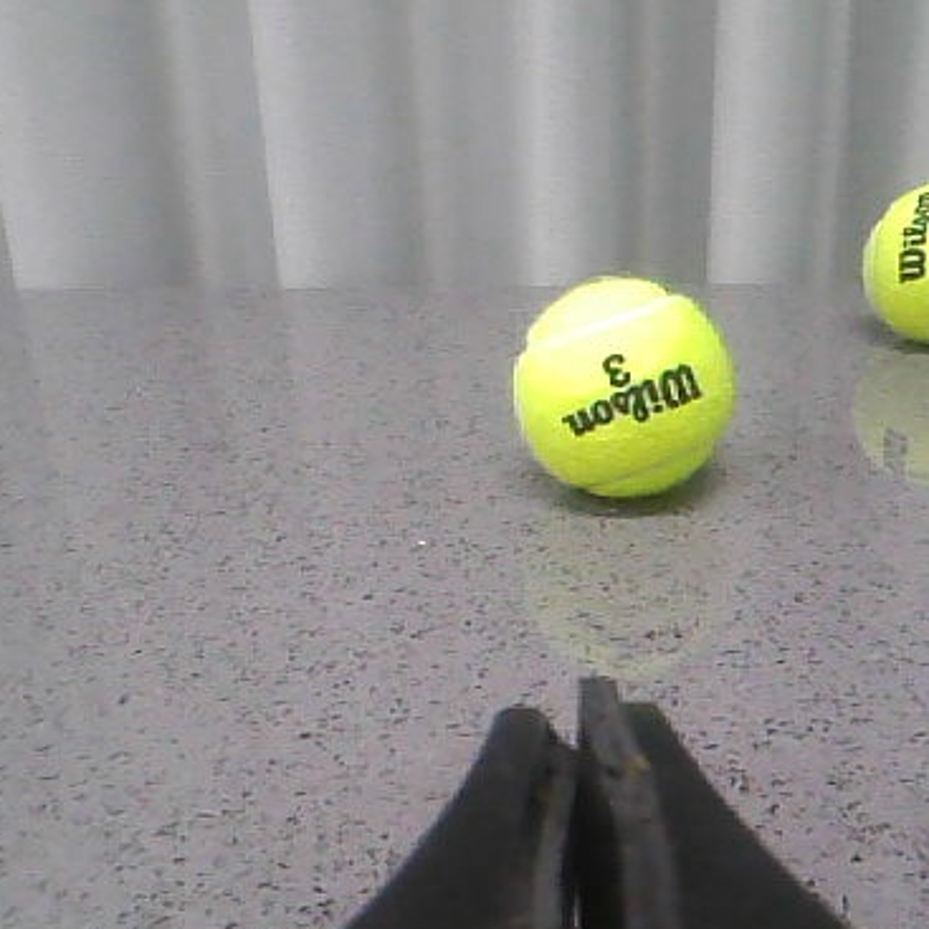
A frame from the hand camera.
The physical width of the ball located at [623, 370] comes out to 6.4 cm.
